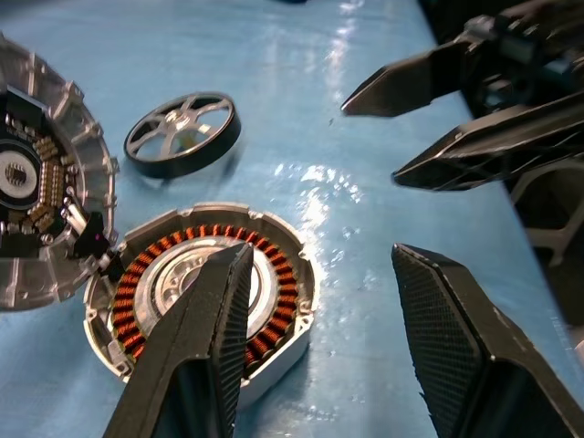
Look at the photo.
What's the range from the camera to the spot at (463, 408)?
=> ~67 millimetres.
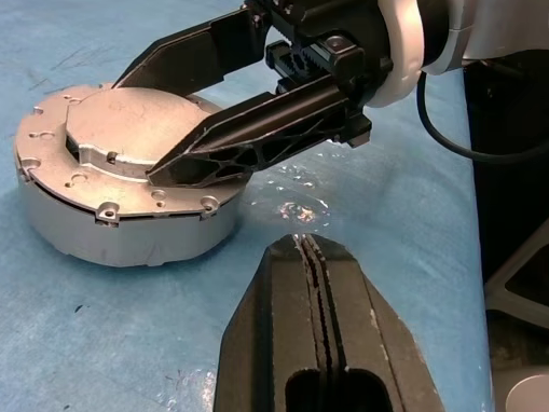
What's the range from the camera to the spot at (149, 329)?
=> ~152 millimetres.
